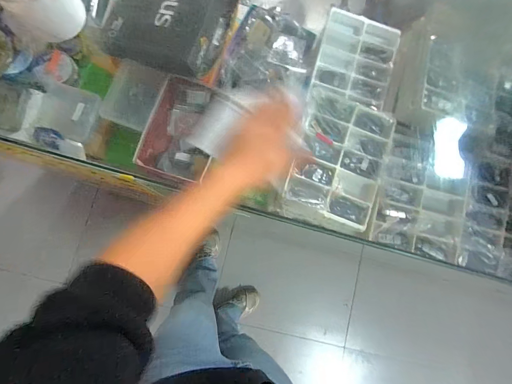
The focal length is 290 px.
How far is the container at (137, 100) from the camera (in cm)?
61.0
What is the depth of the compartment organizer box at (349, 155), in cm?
56.7
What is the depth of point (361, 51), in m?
0.648
